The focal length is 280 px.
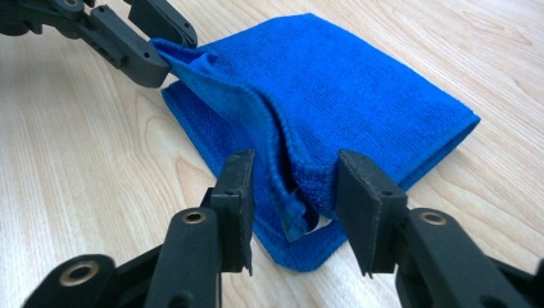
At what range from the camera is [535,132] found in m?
0.178

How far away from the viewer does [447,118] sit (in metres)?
0.151

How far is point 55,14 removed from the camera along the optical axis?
13.1 centimetres

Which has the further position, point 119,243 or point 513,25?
point 513,25

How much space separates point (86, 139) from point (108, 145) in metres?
0.017

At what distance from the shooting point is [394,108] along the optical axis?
0.527 ft

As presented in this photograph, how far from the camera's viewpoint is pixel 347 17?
0.253 meters

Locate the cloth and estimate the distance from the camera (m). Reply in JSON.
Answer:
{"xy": [358, 89], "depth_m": 0.169}

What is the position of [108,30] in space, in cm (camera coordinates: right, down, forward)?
(-7.8, -5.9, 13.3)

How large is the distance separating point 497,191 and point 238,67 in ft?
0.562

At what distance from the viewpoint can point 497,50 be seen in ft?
0.729

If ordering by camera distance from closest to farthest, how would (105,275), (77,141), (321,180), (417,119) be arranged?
(105,275)
(321,180)
(417,119)
(77,141)

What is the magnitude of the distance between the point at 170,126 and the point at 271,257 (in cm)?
11.0

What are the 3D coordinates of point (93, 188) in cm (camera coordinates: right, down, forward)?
(-10.6, 2.0, 16.5)

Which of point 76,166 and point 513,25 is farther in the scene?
point 513,25

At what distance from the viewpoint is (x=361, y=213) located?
0.251 ft

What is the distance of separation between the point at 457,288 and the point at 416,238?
0.015m

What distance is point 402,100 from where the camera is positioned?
162 mm
